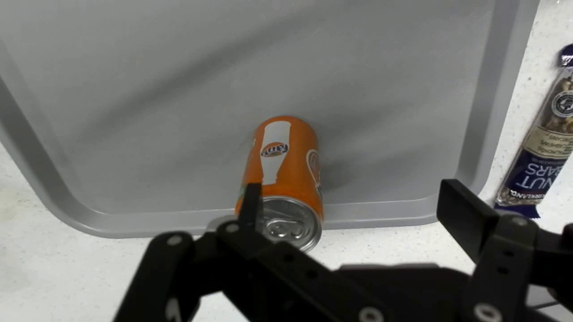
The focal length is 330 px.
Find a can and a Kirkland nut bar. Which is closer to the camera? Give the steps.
Can: pixel (283, 161), depth ~ 21.4 cm
Kirkland nut bar: pixel (546, 150), depth ~ 26.7 cm
Depths: 21.4 < 26.7
Answer: can
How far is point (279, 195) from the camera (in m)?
0.191
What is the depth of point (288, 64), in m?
0.249
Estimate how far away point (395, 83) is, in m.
0.255
